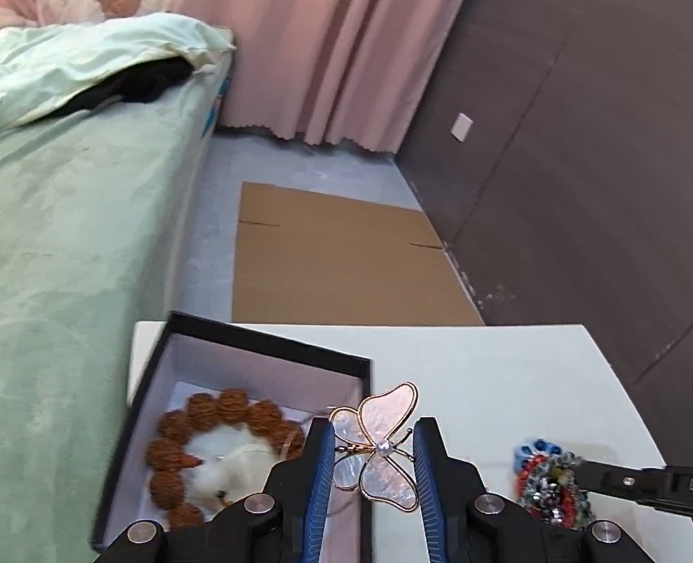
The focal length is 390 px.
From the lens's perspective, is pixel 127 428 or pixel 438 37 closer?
pixel 127 428

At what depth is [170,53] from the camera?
53.4 cm

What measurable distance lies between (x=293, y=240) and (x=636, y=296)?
2.829ft

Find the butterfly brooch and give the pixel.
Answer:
[376, 448]

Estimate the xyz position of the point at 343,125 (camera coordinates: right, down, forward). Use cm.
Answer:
(-2.0, -64.3, 152.5)

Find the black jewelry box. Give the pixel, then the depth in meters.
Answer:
[266,350], 0.185 meters

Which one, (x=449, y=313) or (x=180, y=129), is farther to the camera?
(x=449, y=313)

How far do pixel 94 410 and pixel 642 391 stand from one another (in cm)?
81.0

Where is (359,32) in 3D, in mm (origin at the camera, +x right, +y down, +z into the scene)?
(32, -942, 1257)

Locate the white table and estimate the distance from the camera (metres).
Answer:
[526,368], 0.306 metres

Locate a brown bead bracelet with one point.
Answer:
[214,414]

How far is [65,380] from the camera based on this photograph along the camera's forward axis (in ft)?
0.599

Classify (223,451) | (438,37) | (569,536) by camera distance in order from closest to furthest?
1. (569,536)
2. (223,451)
3. (438,37)

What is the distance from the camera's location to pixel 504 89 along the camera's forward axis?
1.041 metres

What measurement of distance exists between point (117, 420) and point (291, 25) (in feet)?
4.718

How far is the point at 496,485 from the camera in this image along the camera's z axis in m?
0.214

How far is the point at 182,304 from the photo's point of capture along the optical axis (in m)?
0.807

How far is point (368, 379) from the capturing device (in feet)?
0.596

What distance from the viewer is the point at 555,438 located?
0.256 meters

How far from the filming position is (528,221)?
0.934m

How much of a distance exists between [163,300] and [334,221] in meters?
0.880
